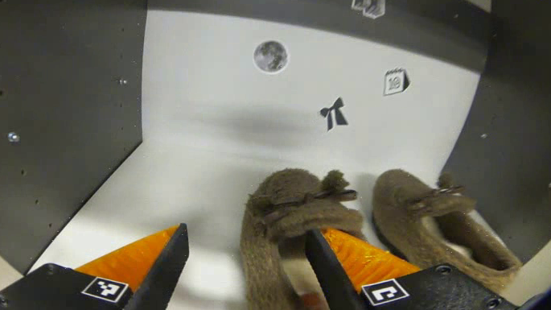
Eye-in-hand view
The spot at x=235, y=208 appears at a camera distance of 26.5 centimetres.
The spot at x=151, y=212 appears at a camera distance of 22.8 centimetres.
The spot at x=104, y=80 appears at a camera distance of 18.8 centimetres.
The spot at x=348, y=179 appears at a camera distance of 35.5 centimetres.
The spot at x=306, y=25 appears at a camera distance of 24.4 centimetres.
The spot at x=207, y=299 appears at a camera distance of 15.8 centimetres.
